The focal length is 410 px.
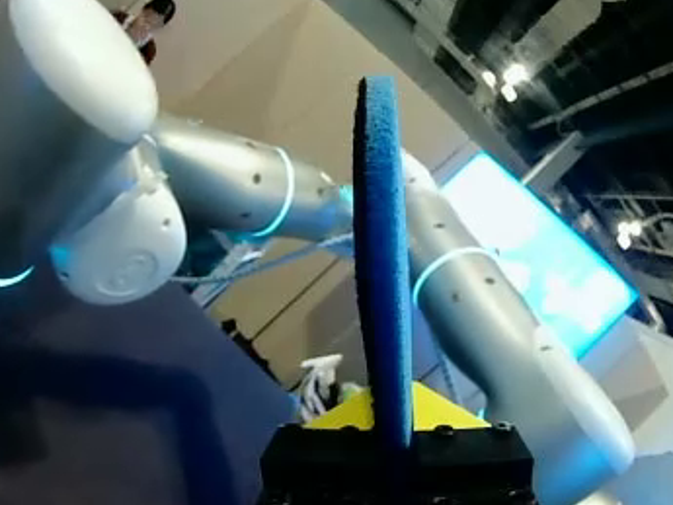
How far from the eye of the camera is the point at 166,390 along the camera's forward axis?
0.71 metres

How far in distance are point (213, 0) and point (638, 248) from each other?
7.83 metres

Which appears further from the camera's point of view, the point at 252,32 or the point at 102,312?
the point at 252,32

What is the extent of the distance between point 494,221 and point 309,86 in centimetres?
137.0

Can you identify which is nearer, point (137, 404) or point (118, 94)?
point (118, 94)

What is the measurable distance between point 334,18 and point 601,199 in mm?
6313

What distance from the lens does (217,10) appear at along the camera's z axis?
7.085 feet

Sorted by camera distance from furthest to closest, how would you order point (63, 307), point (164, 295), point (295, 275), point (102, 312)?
1. point (295, 275)
2. point (164, 295)
3. point (102, 312)
4. point (63, 307)

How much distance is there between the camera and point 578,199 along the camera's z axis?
673.4cm

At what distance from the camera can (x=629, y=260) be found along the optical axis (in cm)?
645.8

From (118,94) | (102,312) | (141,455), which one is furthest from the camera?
(102,312)

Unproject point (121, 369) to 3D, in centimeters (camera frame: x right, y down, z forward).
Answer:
(-38.8, 20.9, 64.6)

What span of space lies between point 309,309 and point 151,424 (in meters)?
1.71

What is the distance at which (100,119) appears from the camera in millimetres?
143

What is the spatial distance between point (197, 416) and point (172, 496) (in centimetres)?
20.9

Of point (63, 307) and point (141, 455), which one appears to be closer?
point (141, 455)

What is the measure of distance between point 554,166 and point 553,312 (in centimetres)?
557.0

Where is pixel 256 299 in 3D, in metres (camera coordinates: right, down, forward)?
(-0.468, 0.272, 2.366)

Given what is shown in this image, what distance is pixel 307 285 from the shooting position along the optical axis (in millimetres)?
2321

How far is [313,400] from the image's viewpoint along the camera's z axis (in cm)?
169.0

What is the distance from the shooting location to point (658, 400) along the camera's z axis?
2007mm

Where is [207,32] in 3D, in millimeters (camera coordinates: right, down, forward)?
(-854, -1339, 2230)

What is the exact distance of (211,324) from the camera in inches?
40.35
